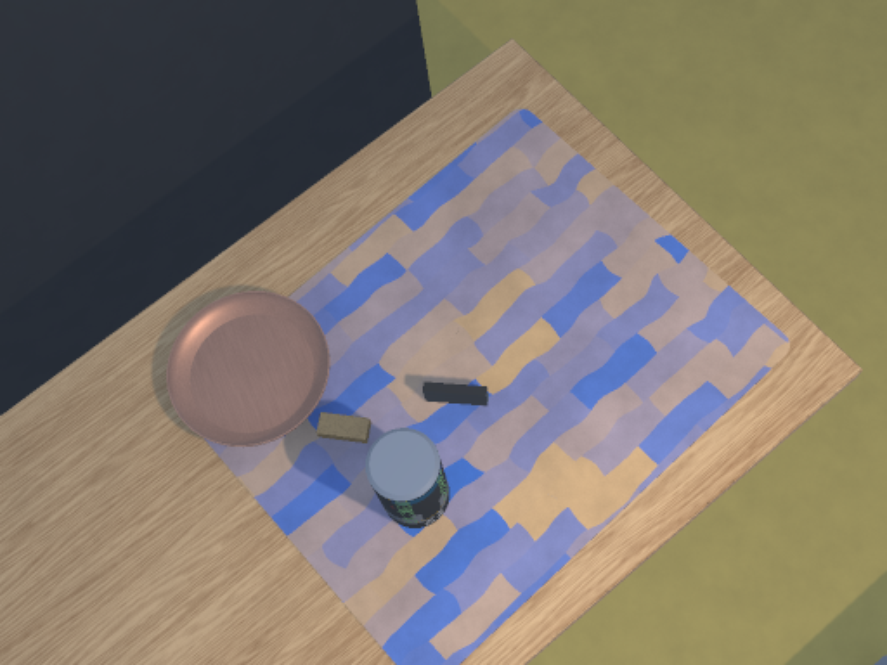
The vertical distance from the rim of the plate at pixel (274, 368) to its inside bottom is 0.02 m.
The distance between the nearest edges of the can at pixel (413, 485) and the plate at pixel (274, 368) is 0.10 m.
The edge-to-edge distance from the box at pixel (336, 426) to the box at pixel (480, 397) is 0.06 m.
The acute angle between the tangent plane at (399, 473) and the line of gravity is 90 deg.
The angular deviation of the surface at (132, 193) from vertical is 0 deg.
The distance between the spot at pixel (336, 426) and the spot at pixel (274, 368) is 0.10 m.
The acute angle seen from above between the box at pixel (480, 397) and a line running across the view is 6 deg.
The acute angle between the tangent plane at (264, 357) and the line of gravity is 90 deg.
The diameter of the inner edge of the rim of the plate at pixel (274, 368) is 0.16 m.
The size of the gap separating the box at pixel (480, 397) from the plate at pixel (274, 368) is 0.10 m.
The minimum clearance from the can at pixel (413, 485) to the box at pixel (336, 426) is 0.04 m.
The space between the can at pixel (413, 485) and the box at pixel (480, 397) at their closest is 0.06 m.
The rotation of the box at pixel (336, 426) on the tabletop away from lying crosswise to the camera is 9 deg.
